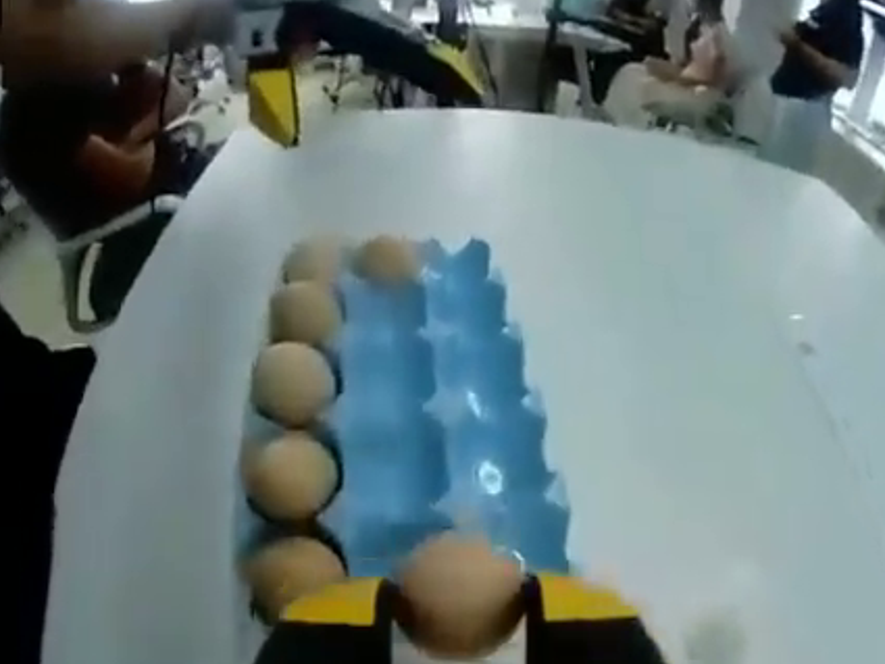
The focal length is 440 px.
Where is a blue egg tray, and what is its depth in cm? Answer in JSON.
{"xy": [434, 427], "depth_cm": 19.6}
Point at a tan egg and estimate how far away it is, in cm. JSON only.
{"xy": [290, 473], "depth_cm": 16.4}
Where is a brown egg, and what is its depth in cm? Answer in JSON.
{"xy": [461, 608], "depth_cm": 9.9}
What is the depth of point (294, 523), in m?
0.164
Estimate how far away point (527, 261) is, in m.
0.331
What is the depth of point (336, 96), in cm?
256.7
